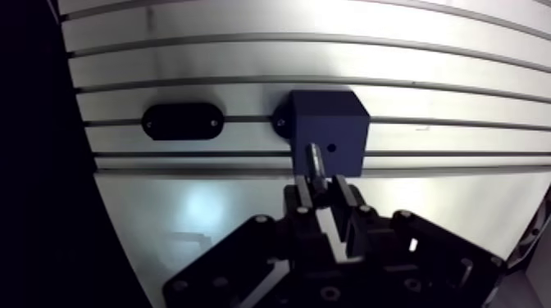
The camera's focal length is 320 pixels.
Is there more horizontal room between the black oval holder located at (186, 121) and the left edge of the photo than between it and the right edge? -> No
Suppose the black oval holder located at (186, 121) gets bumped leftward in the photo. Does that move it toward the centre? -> No
